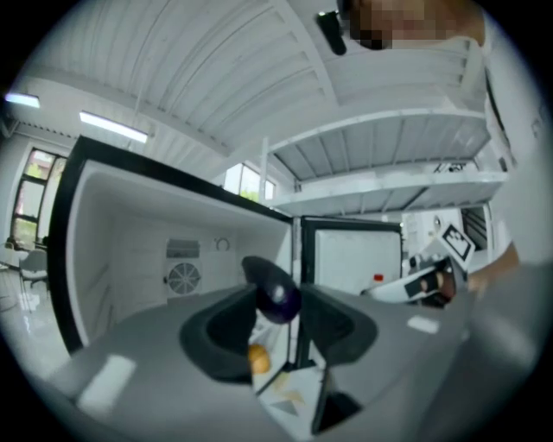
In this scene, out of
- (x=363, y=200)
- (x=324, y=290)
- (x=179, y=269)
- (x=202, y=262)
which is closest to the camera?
(x=324, y=290)

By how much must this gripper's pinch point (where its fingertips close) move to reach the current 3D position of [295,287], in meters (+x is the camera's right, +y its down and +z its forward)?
(0.006, 0.003, -0.008)

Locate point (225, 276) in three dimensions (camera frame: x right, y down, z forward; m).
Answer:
(-0.169, 0.179, 0.382)

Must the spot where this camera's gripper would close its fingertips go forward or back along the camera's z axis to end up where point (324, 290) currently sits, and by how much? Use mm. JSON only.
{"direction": "back", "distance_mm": 29}

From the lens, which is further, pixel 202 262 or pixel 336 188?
pixel 336 188

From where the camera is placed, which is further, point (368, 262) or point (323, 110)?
point (323, 110)

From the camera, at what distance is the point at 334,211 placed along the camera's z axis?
0.958 m

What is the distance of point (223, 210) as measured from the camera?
18.5 cm

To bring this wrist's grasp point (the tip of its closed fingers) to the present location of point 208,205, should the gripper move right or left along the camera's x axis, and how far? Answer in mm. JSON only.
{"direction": "left", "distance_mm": 102}

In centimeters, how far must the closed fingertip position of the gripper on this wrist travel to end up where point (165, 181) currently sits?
15.9

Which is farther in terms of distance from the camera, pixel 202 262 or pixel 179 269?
pixel 202 262

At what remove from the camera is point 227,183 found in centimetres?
411.2

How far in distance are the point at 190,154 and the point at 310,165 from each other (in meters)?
2.499

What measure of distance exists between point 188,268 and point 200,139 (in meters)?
2.268

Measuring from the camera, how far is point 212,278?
34.5 centimetres

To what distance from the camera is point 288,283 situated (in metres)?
0.104

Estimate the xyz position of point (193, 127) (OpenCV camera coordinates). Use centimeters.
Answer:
(-133.7, -148.4, 158.1)

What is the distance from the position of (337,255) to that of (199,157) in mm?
3048

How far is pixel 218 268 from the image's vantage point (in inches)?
14.43

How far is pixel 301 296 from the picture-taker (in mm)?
98

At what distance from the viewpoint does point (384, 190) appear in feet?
1.553

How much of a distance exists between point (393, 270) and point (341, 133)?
2.615 ft

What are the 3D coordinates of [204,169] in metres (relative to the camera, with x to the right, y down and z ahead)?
(-1.758, -1.234, 2.765)

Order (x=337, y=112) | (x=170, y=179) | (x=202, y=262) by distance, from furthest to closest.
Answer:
(x=337, y=112) → (x=202, y=262) → (x=170, y=179)

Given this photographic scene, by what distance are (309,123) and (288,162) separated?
0.992m

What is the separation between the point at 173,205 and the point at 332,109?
6.535 feet

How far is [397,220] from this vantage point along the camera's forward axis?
2.771 ft
